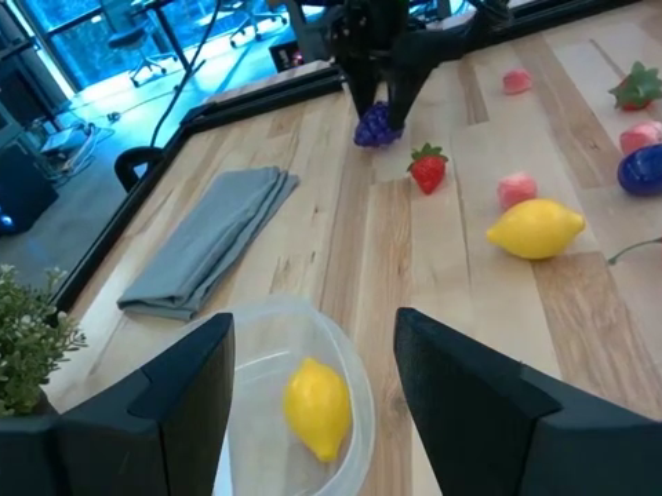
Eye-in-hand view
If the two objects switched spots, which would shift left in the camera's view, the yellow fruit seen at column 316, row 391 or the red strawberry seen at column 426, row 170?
the red strawberry
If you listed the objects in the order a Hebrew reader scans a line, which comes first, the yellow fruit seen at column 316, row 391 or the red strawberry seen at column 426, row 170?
the red strawberry
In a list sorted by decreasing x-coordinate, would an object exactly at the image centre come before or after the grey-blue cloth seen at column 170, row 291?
before
